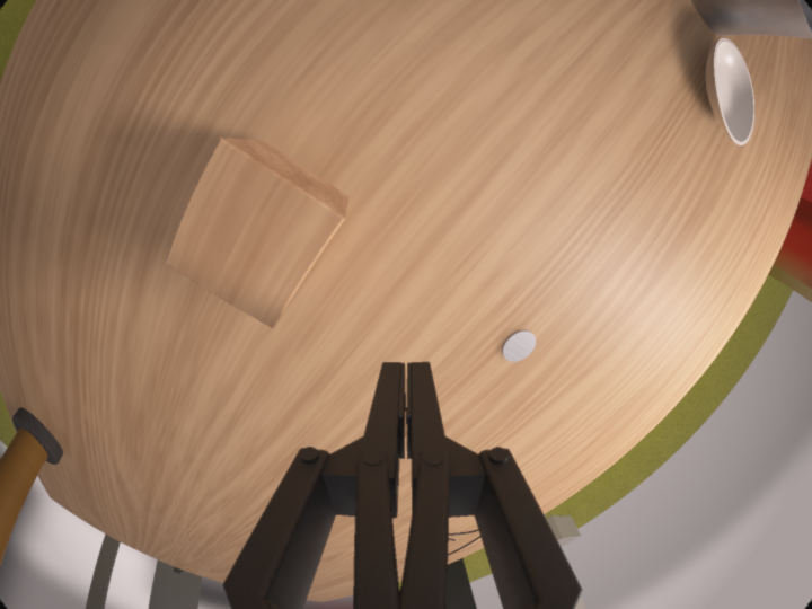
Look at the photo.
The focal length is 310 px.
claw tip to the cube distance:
7.7 cm
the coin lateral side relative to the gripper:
right
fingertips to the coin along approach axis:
7.5 cm
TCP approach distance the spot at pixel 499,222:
6.1 cm
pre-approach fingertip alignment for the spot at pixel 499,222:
4.7 cm right, then 5.5 cm up
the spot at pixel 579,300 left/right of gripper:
right
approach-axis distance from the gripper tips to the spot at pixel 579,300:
7.9 cm
